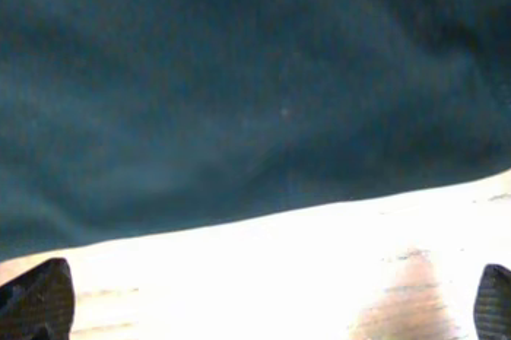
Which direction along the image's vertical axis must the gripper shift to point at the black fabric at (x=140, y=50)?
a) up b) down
a

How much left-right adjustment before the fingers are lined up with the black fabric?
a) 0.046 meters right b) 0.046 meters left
b

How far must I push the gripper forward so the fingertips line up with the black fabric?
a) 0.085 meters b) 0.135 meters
a

